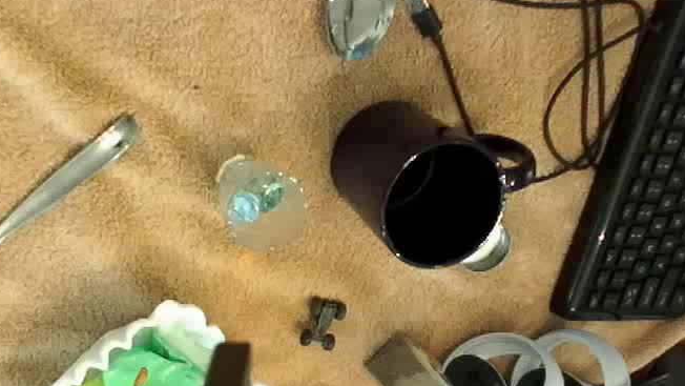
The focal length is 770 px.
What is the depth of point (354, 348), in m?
0.60
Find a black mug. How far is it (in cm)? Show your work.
Position in the image: (441, 180)
Edge pixels: (332, 156), (500, 216)
Span in pixels = sqrt((500 - 332)^2 + (216 - 156)^2) = 178 px
Actual span: about 11.6 cm
Distance = focal length * actual span / span in pixels = 770 * 11.6 / 178 = 50.2 cm
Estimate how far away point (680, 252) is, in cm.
62.7
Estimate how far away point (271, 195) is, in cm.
46.3
